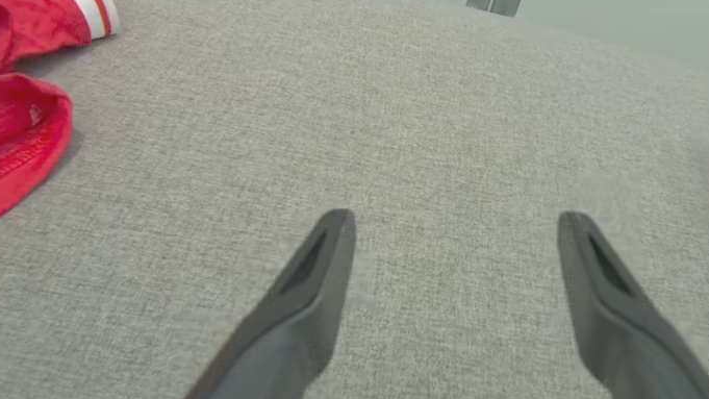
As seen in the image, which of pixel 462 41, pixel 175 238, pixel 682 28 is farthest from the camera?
pixel 682 28

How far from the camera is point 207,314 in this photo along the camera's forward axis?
17.5 centimetres

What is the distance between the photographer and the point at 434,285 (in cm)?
18.8

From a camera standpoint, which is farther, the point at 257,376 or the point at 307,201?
the point at 307,201

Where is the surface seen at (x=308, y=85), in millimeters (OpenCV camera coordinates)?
(-22, -58, 266)

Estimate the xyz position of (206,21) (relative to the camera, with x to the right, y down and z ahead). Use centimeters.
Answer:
(-8.2, -10.1, 30.4)

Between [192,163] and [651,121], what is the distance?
0.838 ft

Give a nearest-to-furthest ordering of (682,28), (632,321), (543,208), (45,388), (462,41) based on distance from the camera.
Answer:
(632,321), (45,388), (543,208), (462,41), (682,28)

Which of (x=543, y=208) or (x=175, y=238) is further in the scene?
(x=543, y=208)

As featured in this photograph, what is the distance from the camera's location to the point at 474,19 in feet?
1.207

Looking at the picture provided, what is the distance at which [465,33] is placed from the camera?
341mm

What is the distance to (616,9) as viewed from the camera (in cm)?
67.6

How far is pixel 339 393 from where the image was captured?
161 millimetres

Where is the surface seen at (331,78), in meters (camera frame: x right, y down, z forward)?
(-0.011, -0.064, 0.274)

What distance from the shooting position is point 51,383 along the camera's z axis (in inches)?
6.27

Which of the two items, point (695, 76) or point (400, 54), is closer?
point (400, 54)

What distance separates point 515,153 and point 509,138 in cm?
1.2

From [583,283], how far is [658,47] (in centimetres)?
78.3

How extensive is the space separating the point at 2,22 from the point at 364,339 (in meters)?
0.203

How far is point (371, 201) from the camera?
21.4 centimetres

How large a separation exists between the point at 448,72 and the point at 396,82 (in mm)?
38

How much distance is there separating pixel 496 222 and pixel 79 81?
0.652 feet

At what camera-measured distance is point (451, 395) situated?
0.530 feet
